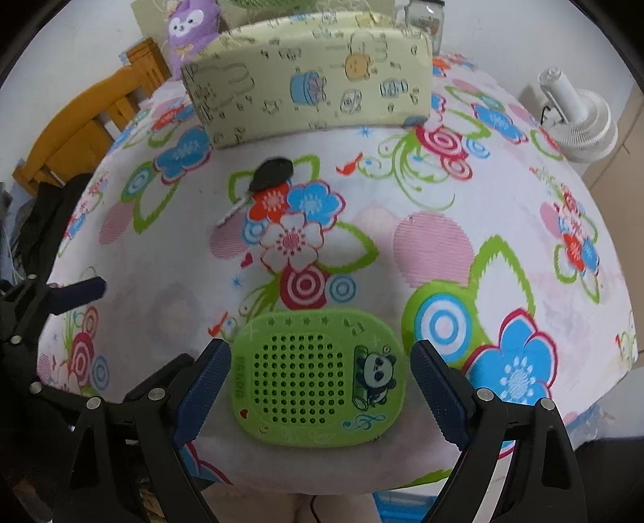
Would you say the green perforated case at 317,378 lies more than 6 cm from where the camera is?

Yep

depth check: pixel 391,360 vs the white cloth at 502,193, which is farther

white cloth at 502,193

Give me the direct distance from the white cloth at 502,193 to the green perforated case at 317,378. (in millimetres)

201

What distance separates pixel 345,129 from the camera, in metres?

0.20

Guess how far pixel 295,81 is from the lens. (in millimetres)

146

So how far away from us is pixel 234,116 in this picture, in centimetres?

17

